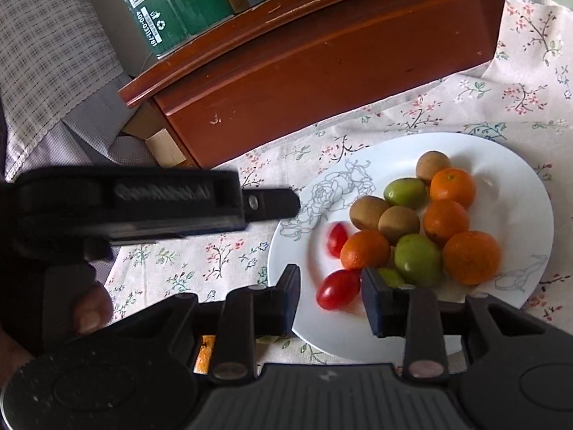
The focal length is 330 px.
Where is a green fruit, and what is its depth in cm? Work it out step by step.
Pixel: (417, 256)
Endpoints: (394, 260), (442, 260)
Size in the image = 442 - 394 = 48 px
True size: about 2.8 cm
Distance from the camera = focal length * true size / size in the image = 330 * 2.8 / 48 = 19.2 cm
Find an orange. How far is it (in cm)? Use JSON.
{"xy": [472, 253], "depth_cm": 16.6}
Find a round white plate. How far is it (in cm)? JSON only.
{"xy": [511, 205], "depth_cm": 20.3}
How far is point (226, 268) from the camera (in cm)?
28.5
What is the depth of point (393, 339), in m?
0.167
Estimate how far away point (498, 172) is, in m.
0.227
